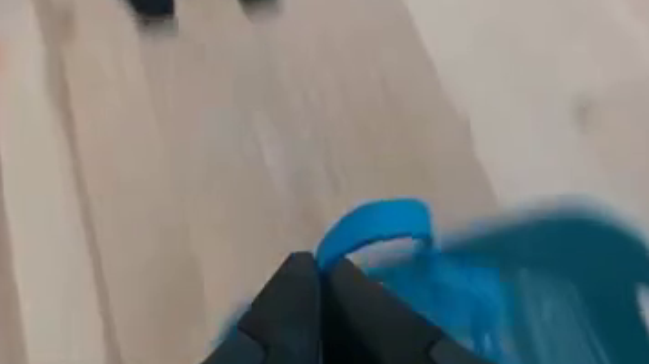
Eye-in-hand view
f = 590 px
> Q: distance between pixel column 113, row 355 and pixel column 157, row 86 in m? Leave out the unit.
0.141
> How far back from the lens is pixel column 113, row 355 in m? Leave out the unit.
0.269
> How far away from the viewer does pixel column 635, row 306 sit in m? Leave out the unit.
0.217
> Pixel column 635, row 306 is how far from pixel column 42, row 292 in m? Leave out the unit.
0.258
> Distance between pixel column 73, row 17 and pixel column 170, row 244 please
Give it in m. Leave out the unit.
0.156
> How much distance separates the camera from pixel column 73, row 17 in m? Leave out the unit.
0.335
